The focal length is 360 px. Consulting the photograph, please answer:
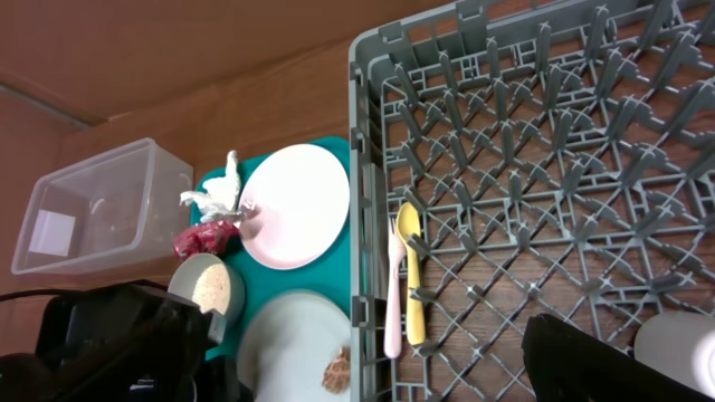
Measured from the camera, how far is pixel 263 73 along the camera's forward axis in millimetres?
674

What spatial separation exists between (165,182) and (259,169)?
0.524ft

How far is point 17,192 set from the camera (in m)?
0.810

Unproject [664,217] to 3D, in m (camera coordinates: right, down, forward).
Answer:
(0.256, 0.015, 0.297)

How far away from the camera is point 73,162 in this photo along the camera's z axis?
0.853 metres

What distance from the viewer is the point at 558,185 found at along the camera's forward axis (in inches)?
15.49

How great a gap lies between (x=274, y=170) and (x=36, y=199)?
1.603 ft

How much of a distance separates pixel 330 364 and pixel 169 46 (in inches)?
23.70

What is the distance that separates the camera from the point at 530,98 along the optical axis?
1.425 ft

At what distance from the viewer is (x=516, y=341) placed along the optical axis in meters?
0.367

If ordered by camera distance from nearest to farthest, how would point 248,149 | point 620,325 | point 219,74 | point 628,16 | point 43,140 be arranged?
point 620,325 → point 628,16 → point 248,149 → point 219,74 → point 43,140

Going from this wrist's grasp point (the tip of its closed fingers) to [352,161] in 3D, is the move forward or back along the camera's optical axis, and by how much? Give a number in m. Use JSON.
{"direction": "forward", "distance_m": 0.311}

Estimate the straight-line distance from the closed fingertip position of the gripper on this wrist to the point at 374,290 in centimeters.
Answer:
30.4

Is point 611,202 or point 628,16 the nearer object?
point 611,202

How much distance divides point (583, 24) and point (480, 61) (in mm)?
120

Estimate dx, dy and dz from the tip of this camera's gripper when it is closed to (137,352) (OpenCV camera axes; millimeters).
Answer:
(-45, -3, -20)

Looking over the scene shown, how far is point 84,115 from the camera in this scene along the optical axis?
2.864ft

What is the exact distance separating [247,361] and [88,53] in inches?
24.94

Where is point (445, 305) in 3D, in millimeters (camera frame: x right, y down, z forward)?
(102, 119, 405)

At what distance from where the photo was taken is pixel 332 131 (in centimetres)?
56.3

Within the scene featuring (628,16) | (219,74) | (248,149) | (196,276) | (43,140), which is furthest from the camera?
(43,140)

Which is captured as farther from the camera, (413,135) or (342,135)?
(342,135)

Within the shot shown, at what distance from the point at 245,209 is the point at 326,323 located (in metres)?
0.211

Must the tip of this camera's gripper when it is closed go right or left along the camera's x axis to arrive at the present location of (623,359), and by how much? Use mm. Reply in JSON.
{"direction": "right", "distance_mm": 50}

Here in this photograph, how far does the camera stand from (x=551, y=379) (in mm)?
83

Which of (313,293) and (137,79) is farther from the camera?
(137,79)

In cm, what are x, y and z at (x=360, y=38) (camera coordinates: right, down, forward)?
(0.7, -20.4, 46.0)
